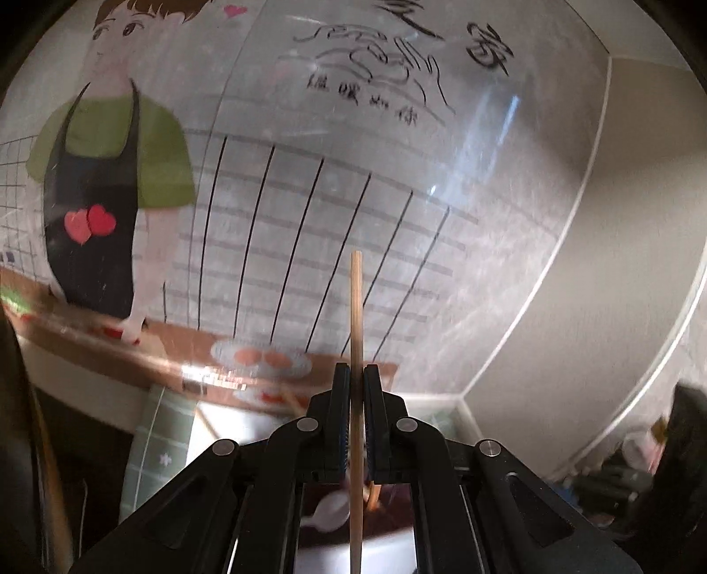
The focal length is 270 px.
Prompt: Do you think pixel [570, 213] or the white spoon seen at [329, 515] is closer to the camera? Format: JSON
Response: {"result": "white spoon seen at [329, 515]"}

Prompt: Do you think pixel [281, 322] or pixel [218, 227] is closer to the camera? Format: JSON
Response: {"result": "pixel [218, 227]"}

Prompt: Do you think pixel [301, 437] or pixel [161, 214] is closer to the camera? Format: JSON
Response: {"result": "pixel [301, 437]"}

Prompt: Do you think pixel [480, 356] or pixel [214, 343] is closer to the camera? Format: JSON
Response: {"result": "pixel [214, 343]"}

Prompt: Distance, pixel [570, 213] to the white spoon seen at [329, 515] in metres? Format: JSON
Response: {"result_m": 0.422}

